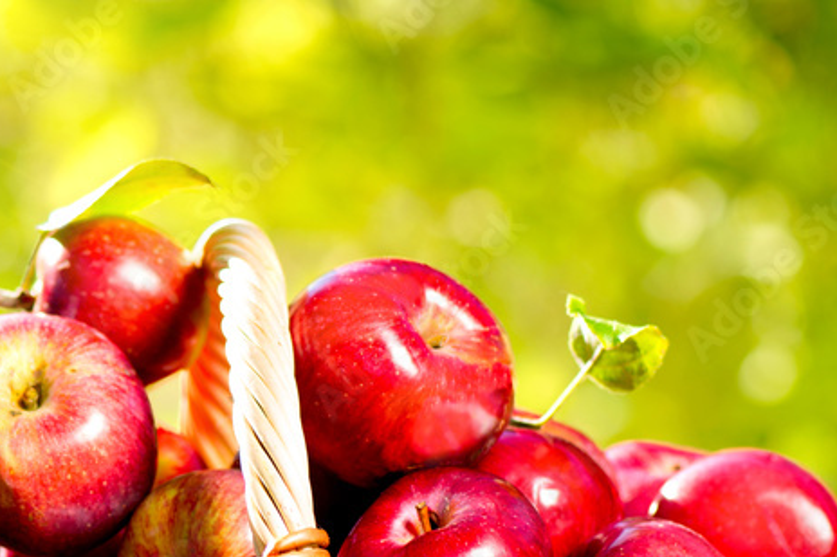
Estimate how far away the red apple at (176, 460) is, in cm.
141.6
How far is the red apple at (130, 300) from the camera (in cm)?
139.8
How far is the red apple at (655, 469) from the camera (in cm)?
146.9
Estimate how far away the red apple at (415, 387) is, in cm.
134.5
